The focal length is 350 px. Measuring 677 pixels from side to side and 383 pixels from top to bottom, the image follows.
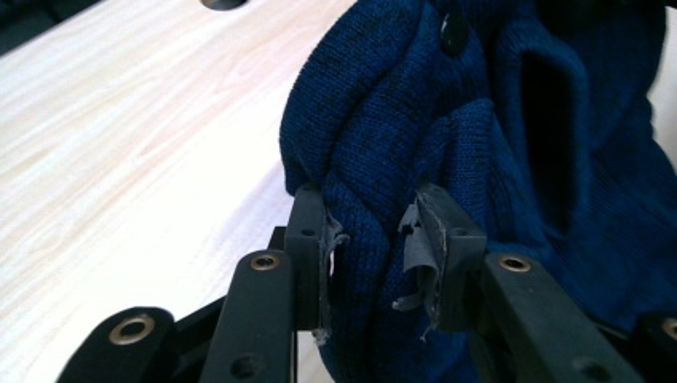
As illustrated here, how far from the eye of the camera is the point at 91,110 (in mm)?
259

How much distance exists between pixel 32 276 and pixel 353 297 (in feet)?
0.69

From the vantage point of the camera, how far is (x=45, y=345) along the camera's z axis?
0.18 metres

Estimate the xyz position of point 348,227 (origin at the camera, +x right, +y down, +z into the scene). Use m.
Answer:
(0.003, 0.009, 0.088)

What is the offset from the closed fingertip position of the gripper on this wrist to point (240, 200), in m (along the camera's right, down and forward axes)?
(-0.074, 0.000, 0.113)

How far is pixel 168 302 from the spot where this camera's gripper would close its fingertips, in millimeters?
143

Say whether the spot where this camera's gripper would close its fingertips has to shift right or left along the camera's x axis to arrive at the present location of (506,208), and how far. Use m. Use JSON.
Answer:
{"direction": "right", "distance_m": 0.039}

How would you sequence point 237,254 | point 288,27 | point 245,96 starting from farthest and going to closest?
point 288,27
point 245,96
point 237,254

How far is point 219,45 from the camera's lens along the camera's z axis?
0.30m

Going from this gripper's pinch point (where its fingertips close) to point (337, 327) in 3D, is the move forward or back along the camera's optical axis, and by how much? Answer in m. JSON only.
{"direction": "back", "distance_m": 0.021}

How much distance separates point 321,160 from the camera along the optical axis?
9.4 centimetres

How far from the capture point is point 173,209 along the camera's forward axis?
8.68 inches

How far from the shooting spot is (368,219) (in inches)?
3.47

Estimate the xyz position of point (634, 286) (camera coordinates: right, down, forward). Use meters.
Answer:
(0.169, 0.054, 0.194)

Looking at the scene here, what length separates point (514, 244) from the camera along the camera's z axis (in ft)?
0.35

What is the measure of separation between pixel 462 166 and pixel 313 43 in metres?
0.25

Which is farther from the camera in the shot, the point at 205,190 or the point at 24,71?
the point at 24,71

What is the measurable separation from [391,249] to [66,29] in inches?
14.48

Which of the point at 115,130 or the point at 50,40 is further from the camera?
the point at 50,40

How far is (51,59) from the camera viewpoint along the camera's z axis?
0.28 m

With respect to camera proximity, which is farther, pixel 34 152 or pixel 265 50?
pixel 265 50

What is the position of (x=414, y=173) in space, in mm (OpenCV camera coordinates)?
(21, -5, 95)

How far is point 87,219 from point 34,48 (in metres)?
0.19

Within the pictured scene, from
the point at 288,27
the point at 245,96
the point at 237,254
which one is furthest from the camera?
the point at 288,27

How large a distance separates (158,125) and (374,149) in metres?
0.22

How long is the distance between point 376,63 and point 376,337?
0.07m

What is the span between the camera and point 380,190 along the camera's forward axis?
8.9 cm
